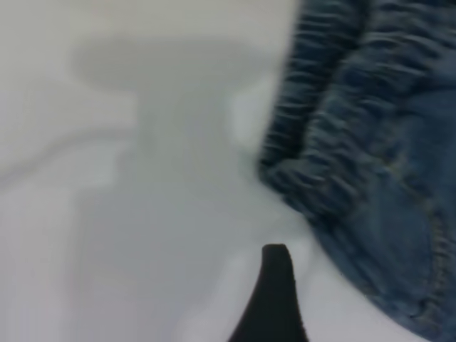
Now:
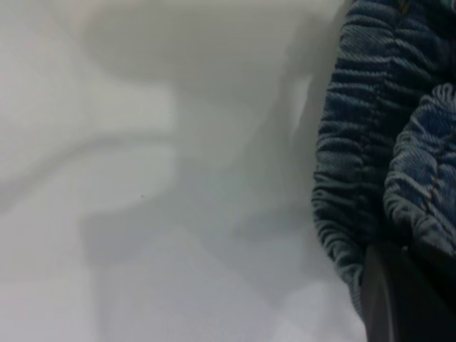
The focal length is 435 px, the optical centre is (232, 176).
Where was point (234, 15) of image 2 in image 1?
out of view
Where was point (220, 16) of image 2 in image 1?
out of view
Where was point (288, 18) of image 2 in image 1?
out of view
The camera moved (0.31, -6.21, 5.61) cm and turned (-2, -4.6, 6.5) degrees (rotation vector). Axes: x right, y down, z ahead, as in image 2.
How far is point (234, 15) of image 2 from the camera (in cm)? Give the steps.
Same point in image 1: out of view, so can't triangulate
Depth by eye ≈ 26.3 cm
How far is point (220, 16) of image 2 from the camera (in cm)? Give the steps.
Same point in image 1: out of view, so can't triangulate
Depth by eye ≈ 26.3 cm
